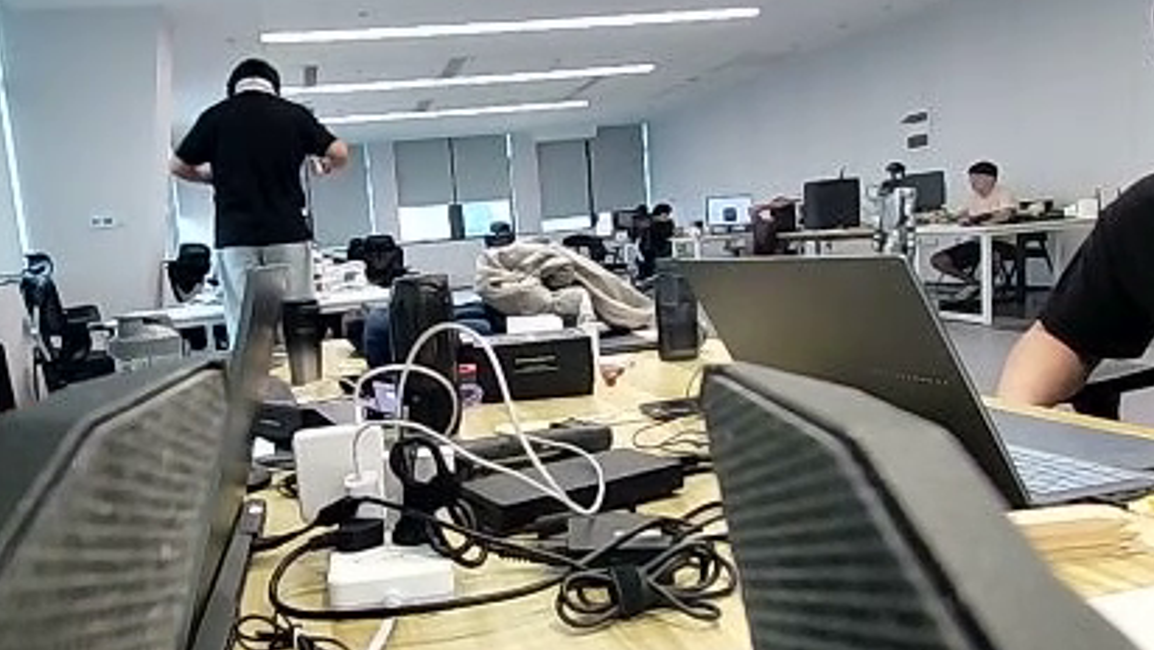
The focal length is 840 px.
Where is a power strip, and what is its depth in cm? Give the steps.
Pixel: (393, 575)
Endpoints: (328, 581), (453, 571)
Apparent size = √((453 − 328)² + (581 − 571)²) = 125 px
Physical size ≈ 9.1 cm
Distance from the camera = focal length × physical size ÷ apparent size = 840 × 9.1 ÷ 125 = 61.2 cm
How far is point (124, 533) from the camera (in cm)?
7.6
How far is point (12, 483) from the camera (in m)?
0.066
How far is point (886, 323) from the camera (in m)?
0.690
